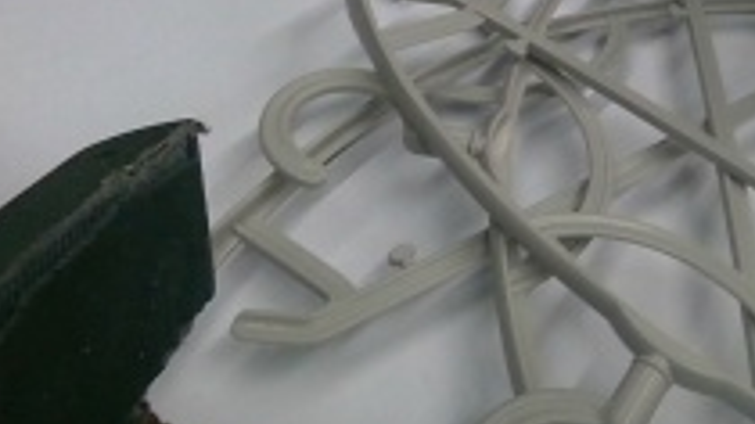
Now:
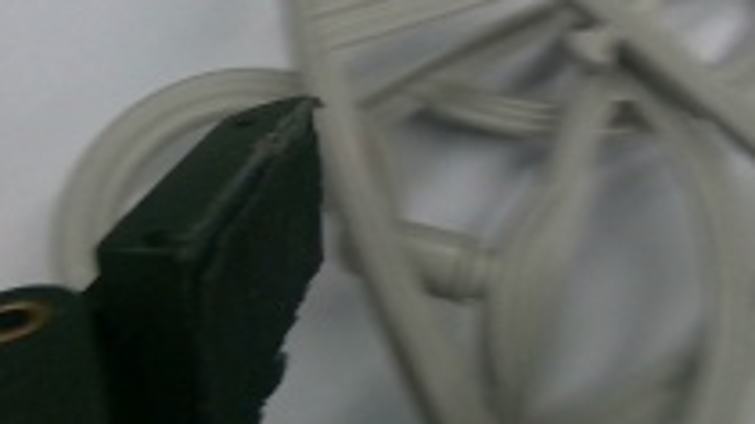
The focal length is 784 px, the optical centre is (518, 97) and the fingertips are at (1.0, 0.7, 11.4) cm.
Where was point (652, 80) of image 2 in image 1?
[553, 67]
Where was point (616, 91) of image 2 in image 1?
[532, 74]
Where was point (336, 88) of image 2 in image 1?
[400, 69]
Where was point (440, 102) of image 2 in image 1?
[437, 90]
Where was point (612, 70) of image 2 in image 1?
[527, 60]
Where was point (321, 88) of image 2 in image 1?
[395, 67]
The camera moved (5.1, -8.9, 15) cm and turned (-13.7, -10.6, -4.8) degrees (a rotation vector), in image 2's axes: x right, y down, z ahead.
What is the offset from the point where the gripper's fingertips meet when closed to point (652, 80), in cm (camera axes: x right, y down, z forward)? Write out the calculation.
In image 1: (553, 67)
Lens distortion: small
With the camera's turn undone = (553, 67) rotated by (13.7, 10.6, 4.8) degrees = (717, -120)
Disparity in y = -120 - 80 = -200 px
Pixels from centre = -120 - 97 = -217 px
Depth = (focal length · move down - pixels from centre · move ahead) / disparity = (784 · (-8.9) - (-217) · 15) / (-200) = (-6977.6 - (-3255)) / (-200) = -3722.6 / (-200) = 18.6 cm
Right of the camera = (x - centre x) · depth / focal length = (652 - 518) · 18.6 / 784 = 3.2 cm
Down from the camera = (y - centre y) · depth / focal length = (80 - 97) · 18.6 / 784 = -0.4 cm
From the fingertips = (right, down, depth) - fingertips = (3.2, -0.4, 18.6) - (1.0, 0.7, 11.4) = (2.2, -1.1, 7.2) cm
If I closed now, would that point be between the fingertips? no
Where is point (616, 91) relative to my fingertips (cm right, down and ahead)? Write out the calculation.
In image 1: (532, 74)
Lens distortion: small
With the camera's turn undone = (532, 74) rotated by (13.7, 10.6, 4.8) degrees = (693, -114)
Disparity in y = -114 - 91 = -205 px
Pixels from centre = -114 - 97 = -211 px
Depth = (focal length · move down - pixels from centre · move ahead) / disparity = (784 · (-8.9) - (-211) · 15) / (-205) = (-6977.6 - (-3165)) / (-205) = -3812.6 / (-205) = 18.6 cm
Right of the camera = (x - centre x) · depth / focal length = (616 - 518) · 18.6 / 784 = 2.3 cm
Down from the camera = (y - centre y) · depth / focal length = (91 - 97) · 18.6 / 784 = -0.1 cm
From the fingertips = (right, down, depth) - fingertips = (2.3, -0.1, 18.6) - (1.0, 0.7, 11.4) = (1.3, -0.8, 7.2) cm
If I closed now, would that point be between the fingertips? no
